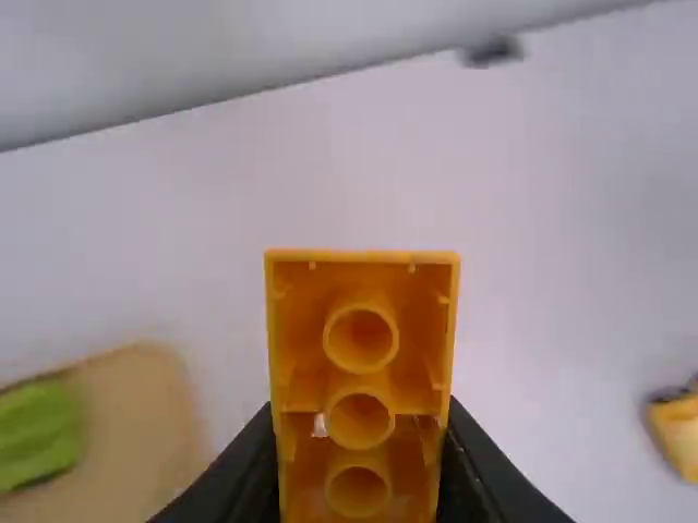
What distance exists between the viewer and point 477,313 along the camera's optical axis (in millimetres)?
342

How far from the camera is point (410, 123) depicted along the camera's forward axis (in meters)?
0.396

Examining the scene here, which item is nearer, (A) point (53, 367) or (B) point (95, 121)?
(A) point (53, 367)

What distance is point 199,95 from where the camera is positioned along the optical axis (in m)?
0.395

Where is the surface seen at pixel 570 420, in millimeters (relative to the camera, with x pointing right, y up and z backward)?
(162, -118, -321)

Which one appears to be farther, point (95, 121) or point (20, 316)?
point (95, 121)

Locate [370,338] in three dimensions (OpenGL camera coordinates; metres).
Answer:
(0.002, -0.013, -0.078)

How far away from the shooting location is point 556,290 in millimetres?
353

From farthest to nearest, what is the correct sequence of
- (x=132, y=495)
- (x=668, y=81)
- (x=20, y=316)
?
(x=668, y=81) > (x=20, y=316) > (x=132, y=495)

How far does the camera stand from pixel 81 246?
1.105 ft

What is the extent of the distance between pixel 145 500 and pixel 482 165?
37.3cm

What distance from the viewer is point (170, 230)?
34.6 cm

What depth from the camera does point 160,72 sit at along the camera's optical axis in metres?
0.361

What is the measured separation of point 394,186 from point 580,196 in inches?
6.70

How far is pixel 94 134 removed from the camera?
370mm

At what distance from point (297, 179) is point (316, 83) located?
4.17 inches

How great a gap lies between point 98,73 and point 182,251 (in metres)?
0.163

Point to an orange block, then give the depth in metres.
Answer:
(362, 381), 0.076 metres
